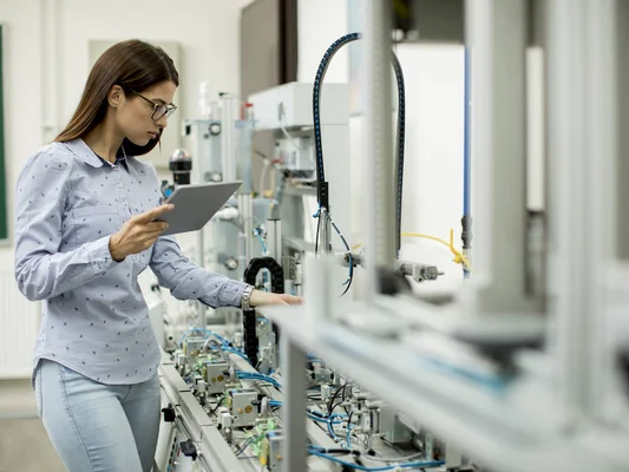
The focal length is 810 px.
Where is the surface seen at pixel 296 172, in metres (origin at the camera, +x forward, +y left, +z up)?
(3.36, 0.07, 0.26)

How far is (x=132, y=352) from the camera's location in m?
2.10

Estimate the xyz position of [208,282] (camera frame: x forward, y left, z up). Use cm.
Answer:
(236, 31, -14)

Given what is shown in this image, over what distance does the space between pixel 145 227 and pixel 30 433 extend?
10.9 ft

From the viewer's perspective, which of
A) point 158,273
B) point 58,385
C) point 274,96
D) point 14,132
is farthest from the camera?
point 14,132

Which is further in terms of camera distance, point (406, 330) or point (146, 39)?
point (146, 39)

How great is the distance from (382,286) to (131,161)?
1.18 meters

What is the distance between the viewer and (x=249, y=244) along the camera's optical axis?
320 centimetres

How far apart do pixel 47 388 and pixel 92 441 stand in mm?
175

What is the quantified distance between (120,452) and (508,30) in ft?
4.77

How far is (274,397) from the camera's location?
234 centimetres

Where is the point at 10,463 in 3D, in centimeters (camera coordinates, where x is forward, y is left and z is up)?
(415, 156, -117)

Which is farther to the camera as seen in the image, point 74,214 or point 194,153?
point 194,153

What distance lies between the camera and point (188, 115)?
17.8ft

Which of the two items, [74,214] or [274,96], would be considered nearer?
[74,214]

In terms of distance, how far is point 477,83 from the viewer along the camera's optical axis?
1009mm

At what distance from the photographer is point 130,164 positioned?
221cm

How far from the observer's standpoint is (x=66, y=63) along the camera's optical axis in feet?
17.2

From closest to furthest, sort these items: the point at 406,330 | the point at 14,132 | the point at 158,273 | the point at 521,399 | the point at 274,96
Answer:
the point at 521,399 → the point at 406,330 → the point at 158,273 → the point at 274,96 → the point at 14,132

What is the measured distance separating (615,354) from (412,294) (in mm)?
453

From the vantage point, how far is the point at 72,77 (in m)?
5.27

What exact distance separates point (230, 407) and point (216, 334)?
3.24ft

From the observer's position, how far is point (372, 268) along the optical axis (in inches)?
50.7
